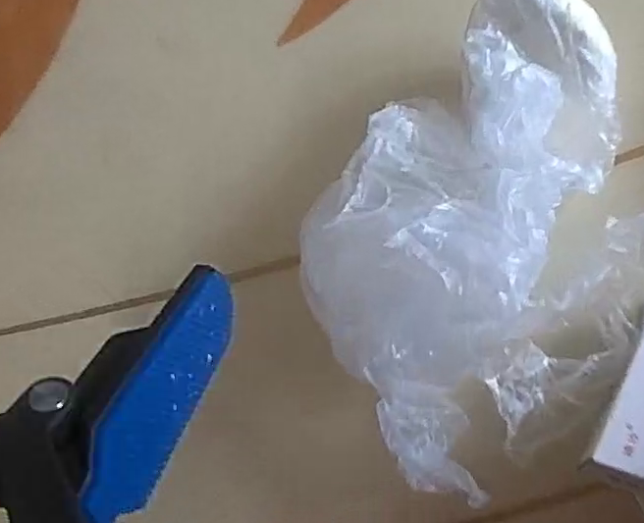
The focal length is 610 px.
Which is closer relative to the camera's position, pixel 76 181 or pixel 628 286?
pixel 628 286

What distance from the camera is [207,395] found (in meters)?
0.21

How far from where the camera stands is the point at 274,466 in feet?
0.65

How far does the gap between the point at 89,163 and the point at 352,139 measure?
111 mm

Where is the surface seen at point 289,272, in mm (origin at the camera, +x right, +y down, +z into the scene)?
(-11, 4, 204)

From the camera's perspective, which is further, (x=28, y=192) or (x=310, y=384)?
(x=28, y=192)

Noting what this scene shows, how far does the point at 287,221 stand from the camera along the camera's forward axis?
0.674 ft

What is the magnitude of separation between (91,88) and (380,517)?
19.8 cm

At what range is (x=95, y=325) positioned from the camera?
22.5 cm

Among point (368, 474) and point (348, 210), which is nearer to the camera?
point (348, 210)

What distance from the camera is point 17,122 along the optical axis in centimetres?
25.1

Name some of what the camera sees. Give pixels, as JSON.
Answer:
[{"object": "crumpled clear plastic bag", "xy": [477, 206]}]

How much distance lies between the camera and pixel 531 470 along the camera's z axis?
17.4 cm

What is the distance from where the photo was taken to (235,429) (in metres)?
0.20

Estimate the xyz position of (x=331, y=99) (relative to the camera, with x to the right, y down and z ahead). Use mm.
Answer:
(3, -56, 206)

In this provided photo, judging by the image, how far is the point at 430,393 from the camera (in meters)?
0.14

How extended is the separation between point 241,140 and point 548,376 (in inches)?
5.16

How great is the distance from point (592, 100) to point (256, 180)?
115 millimetres
